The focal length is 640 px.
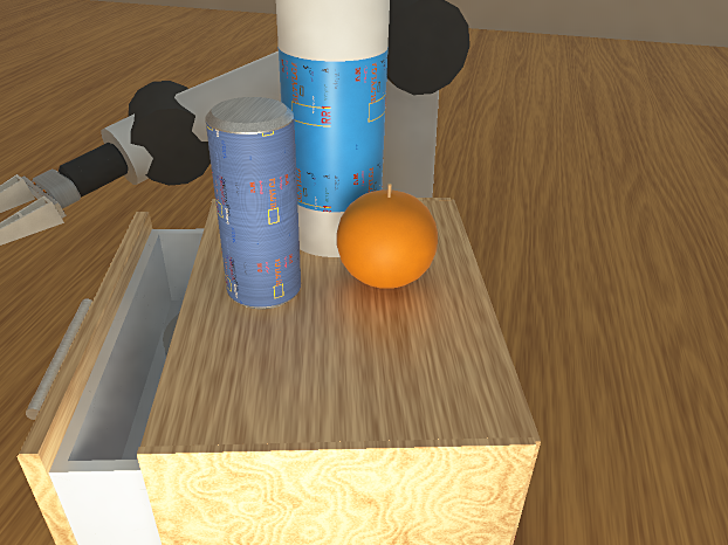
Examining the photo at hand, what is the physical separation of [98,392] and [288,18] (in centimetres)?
27.2

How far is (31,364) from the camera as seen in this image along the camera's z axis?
99.9 centimetres

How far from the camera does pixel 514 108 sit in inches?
79.35

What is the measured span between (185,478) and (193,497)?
0.66 inches

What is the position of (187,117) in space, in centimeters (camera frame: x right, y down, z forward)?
(-20.3, -17.8, 74.7)

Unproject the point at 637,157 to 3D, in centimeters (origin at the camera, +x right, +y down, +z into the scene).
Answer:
(72.3, -30.4, 172.1)

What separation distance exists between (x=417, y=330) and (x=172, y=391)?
0.530 ft

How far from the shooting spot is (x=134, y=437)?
1.559ft

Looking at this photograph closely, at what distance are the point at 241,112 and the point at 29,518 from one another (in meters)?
0.64

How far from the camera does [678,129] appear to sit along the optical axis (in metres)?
1.90

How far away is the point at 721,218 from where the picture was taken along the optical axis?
145.0cm

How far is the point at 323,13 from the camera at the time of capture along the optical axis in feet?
1.33

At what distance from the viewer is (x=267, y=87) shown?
720 mm

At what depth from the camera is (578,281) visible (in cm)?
122.7

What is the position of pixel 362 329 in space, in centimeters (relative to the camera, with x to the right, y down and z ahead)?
(-0.1, 3.8, 43.1)

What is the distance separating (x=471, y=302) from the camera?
46.0 centimetres
